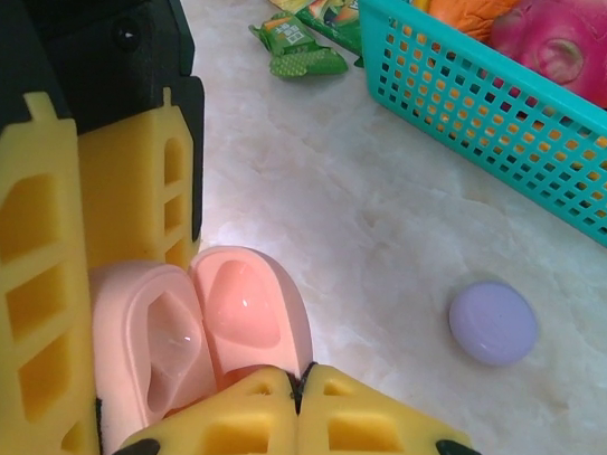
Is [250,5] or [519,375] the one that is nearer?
[519,375]

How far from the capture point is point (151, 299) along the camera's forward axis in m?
0.075

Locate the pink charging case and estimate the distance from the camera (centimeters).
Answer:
[248, 311], 8.9 centimeters

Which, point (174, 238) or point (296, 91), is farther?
point (296, 91)

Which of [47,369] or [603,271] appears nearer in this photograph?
[47,369]

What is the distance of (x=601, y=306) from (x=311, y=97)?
0.252 m

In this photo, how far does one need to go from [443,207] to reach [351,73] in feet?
0.469

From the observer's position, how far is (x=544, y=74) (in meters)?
0.281

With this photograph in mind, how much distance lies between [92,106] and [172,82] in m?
0.015

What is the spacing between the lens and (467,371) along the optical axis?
0.255m

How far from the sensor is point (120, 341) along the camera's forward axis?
6.7 cm

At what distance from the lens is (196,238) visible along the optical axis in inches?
4.30

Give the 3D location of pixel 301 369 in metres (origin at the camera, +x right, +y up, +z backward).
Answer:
(0.000, -0.027, -0.084)

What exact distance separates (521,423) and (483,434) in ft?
0.077

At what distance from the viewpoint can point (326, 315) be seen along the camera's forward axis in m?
0.265

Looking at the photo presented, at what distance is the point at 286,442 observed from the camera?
0.206 feet

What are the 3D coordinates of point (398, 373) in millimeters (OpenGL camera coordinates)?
(54, -84, -251)

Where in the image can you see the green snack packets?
[303, 56]

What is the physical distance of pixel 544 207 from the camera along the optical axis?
0.312 m
